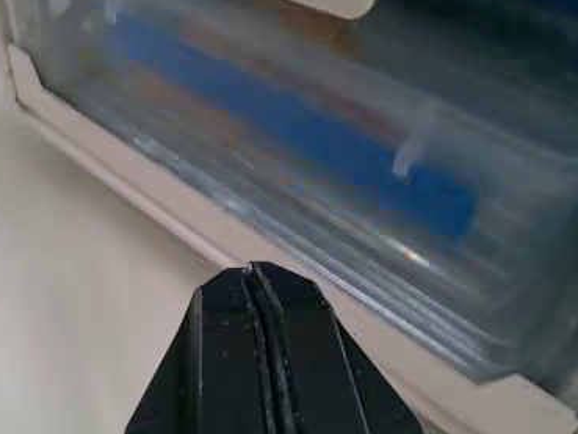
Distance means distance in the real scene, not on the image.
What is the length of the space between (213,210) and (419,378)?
0.086 meters

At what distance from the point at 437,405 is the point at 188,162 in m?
0.124

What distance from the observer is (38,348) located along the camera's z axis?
0.689ft

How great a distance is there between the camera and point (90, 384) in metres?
0.202

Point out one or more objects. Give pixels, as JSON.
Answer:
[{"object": "food container", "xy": [480, 159]}]

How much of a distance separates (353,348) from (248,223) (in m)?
0.140

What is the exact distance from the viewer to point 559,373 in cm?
15.8

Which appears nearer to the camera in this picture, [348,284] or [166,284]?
[348,284]

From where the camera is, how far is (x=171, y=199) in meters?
0.226

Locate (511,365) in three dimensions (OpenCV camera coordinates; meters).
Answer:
(0.059, 0.040, 0.171)

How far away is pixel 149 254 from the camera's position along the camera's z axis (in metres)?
0.248

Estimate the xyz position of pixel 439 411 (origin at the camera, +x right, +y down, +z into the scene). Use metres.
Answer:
(0.042, 0.055, 0.181)

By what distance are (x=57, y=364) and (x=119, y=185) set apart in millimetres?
73

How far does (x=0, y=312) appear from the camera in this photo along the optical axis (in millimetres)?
220

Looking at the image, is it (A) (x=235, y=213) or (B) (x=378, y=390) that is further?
(A) (x=235, y=213)

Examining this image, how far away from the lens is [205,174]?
232 millimetres

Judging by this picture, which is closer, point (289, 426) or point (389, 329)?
point (289, 426)

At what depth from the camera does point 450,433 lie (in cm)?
18.2
